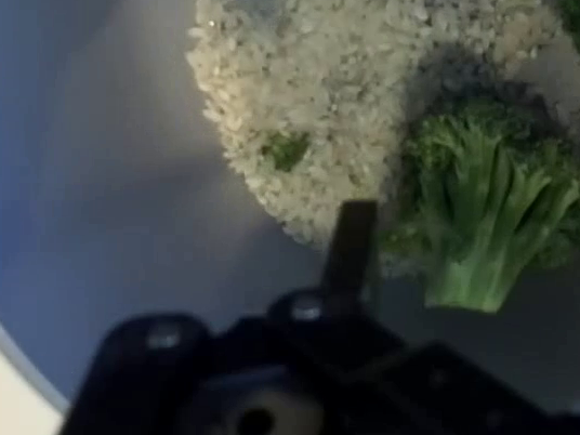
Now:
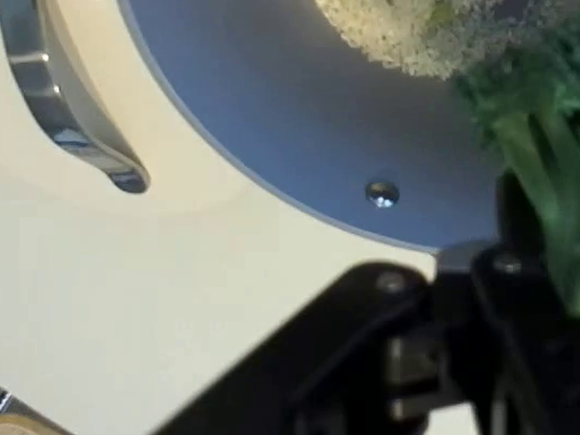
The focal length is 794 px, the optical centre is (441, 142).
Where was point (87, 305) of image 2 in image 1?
out of view
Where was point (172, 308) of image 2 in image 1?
out of view
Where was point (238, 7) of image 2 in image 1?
[128, 188]
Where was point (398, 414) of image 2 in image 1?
on the gripper
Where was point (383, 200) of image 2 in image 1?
out of view
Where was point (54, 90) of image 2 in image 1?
out of view
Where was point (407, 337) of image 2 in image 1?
on the gripper
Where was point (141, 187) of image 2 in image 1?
out of view
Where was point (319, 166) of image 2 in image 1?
out of view
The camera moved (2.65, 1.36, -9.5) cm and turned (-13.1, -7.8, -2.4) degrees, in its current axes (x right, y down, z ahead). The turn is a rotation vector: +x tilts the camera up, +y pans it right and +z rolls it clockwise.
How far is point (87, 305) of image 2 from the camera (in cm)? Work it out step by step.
Match in image 1: out of view, so can't triangulate
Depth by eye ≈ 55.0 cm
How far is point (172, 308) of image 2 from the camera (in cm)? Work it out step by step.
Match in image 1: out of view, so can't triangulate
Depth by eye ≈ 53.7 cm
